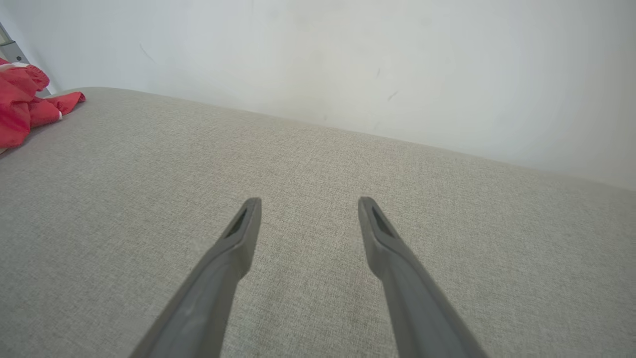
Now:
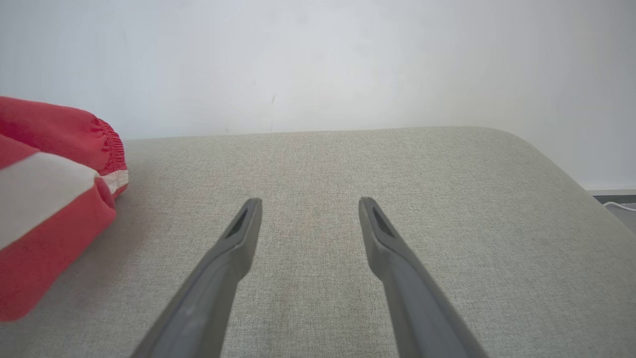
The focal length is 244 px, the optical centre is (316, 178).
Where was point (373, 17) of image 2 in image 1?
[570, 20]
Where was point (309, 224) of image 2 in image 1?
[473, 314]
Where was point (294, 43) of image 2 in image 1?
[448, 32]
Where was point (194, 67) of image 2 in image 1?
[315, 39]
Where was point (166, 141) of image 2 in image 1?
[272, 121]
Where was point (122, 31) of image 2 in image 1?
out of view
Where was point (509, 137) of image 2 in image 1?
out of view
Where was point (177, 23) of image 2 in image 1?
out of view
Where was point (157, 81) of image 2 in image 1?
[271, 47]
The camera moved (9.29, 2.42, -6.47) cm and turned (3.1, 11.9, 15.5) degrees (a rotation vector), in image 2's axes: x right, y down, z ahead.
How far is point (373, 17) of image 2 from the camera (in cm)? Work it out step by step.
In image 1: (570, 20)
Lens distortion: too large to triangulate
Depth by eye ≈ 41.2 cm
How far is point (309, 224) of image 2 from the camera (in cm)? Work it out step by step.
In image 1: (473, 314)
Lens distortion: small
Corrected for the turn = (473, 314) rotated by (-3.1, -11.9, -15.5) degrees = (441, 278)
Parallax in x = 441 - 309 = 132 px
Pixels from centre = 441 - 316 = 125 px
Depth = (focal length · move right - pixels from centre · move ahead) / parallax = (244 · 9.29 - 125 · (-6.47)) / 132 = (2266.76 - (-808.75)) / 132 = 3075.51 / 132 = 23.3 cm
